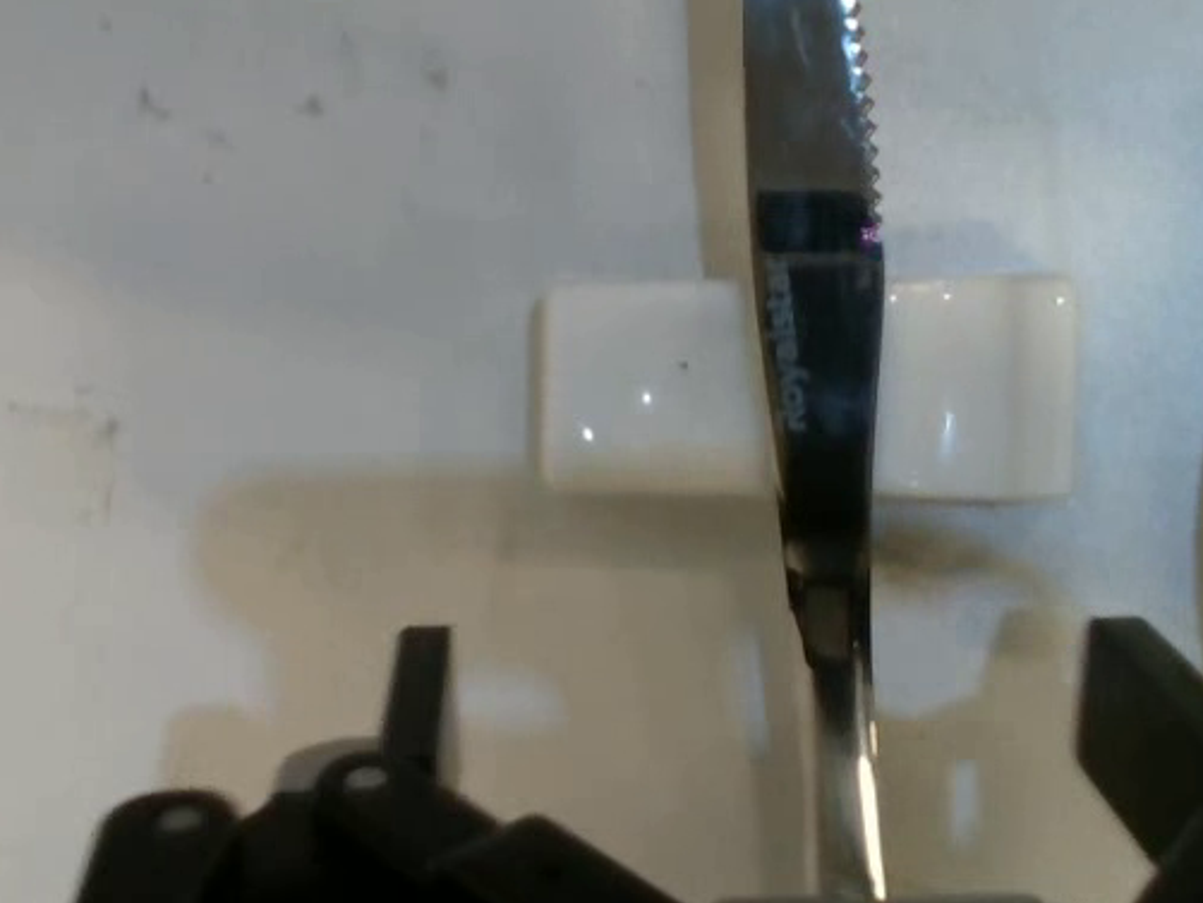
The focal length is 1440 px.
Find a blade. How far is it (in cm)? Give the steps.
Position in the image: (801, 37)
Endpoints: (745, 27), (857, 22)
Size in pixels = √((857 − 745)² + (27 − 22)²) = 112 px
Actual size ≈ 1.5 cm
Depth = focal length × actual size ÷ size in pixels = 1440 × 1.5 ÷ 112 = 19.3 cm
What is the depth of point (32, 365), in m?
0.24
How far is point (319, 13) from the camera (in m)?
0.23
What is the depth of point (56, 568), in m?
0.24
